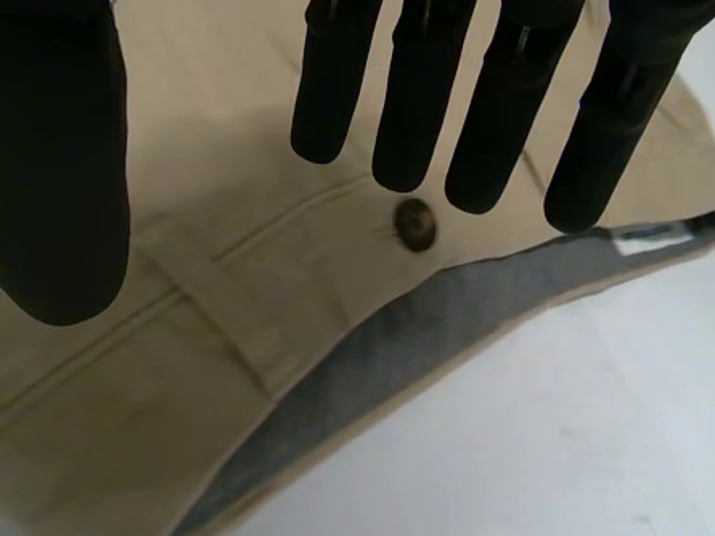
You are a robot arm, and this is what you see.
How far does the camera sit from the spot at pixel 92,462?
14.4 cm
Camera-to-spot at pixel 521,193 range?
27.4 cm
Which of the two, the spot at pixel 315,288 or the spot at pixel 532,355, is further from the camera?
the spot at pixel 532,355
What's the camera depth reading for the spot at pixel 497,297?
24.6 cm
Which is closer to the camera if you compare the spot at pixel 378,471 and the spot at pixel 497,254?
the spot at pixel 378,471
